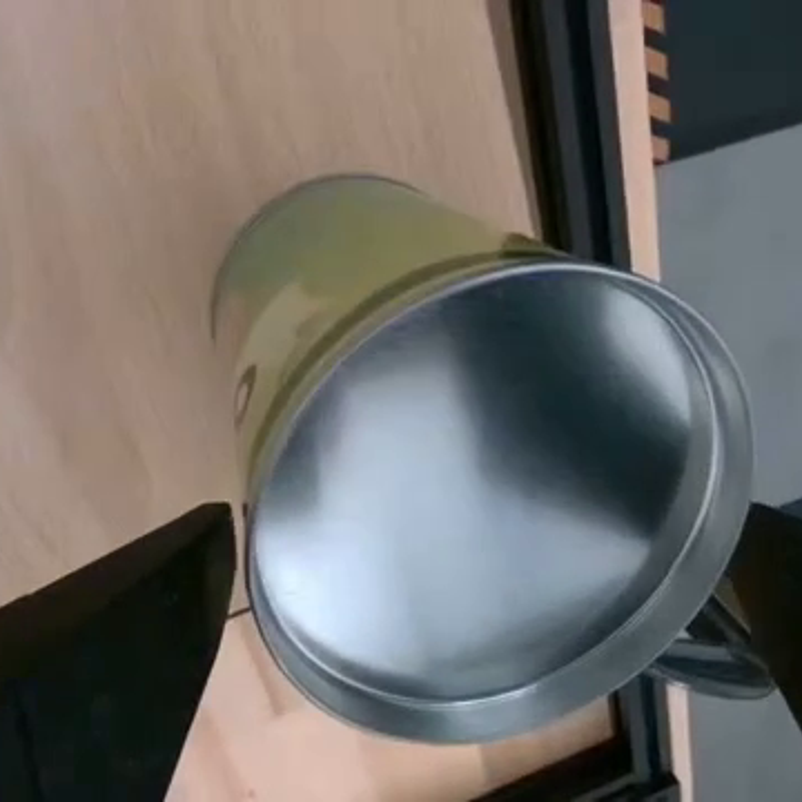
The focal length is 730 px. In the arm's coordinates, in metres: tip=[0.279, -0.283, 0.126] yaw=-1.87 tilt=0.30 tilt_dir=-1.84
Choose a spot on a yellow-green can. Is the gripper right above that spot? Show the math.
Yellow-green can: at (475, 480)
Spot straight below the gripper: (452, 473)
Gap right in the image ≈ 0.005 m
Gap up in the image ≈ -0.002 m
Image right, in the arm's axes = (cos(yaw), sin(yaw)) = (cos(-1.87), sin(-1.87)) = (-0.295, -0.956)
Image up, in the arm's axes = (-sin(yaw), cos(yaw)) = (0.956, -0.295)
Move = gap right * image right + gap up * image up = 0.005 * (-0.295, -0.956) + (-0.002) * (0.956, -0.295) = (-0.003, -0.004) m
New position = tip + move = (0.279, -0.283) + (-0.003, -0.004) = (0.276, -0.287) m
Length of the move = sqrt((-0.003)^2 + (-0.004)^2) = 0.005 m
Lined up (within 0.02 m)? 0.005 < 0.02, so yes
